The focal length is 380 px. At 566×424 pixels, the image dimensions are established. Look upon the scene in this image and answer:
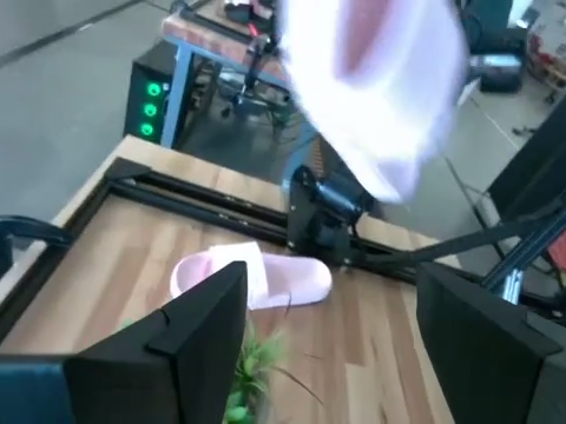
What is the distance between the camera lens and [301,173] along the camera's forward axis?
32.52 inches

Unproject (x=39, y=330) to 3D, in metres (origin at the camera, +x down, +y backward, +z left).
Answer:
(0.131, -0.432, 0.269)

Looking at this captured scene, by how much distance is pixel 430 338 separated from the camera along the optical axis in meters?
0.092

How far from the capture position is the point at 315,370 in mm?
515

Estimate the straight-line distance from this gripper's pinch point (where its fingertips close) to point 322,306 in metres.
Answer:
0.520

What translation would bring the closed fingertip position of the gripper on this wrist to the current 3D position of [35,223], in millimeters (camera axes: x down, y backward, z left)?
(-6, -382, 324)

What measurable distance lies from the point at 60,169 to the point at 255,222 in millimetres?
1524

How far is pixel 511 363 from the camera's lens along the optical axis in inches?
2.49

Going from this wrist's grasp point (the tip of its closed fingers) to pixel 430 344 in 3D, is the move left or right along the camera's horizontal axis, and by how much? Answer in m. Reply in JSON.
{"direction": "right", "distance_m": 0.021}

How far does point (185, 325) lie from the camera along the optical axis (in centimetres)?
6.7

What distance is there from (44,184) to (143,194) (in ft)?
4.475

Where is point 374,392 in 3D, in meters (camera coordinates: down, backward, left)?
(0.251, -0.520, -0.127)

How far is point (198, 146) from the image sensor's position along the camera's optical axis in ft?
7.432

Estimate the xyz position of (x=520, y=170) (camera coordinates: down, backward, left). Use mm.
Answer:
(-375, -3292, -2127)

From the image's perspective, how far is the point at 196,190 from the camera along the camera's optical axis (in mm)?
697

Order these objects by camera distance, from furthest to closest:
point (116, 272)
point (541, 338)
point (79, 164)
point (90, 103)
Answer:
point (90, 103)
point (79, 164)
point (116, 272)
point (541, 338)

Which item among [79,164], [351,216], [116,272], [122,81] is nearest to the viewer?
[116,272]

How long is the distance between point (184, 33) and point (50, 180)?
0.892m

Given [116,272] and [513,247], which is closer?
[116,272]

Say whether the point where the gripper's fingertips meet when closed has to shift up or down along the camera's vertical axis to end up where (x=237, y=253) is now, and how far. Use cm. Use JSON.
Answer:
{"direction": "down", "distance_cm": 4.1}

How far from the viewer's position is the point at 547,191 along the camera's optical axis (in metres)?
3.035

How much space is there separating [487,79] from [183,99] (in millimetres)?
1689

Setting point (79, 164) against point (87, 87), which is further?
point (87, 87)

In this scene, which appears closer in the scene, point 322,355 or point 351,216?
point 322,355

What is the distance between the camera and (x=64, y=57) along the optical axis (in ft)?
8.660

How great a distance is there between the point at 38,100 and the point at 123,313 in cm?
217.8

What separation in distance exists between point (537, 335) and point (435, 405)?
0.569 metres
